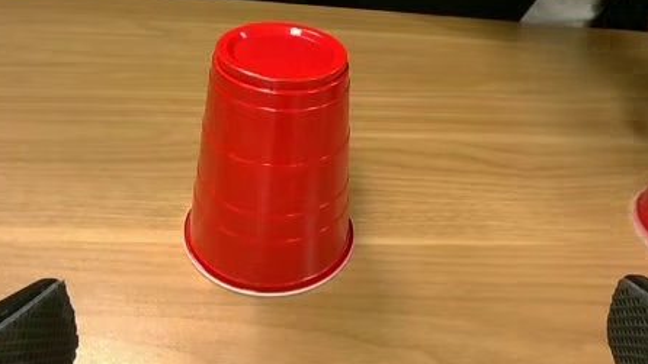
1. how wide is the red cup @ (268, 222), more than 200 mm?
no
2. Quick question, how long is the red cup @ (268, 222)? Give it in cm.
13 cm
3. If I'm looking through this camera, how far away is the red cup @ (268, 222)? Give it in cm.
26 cm
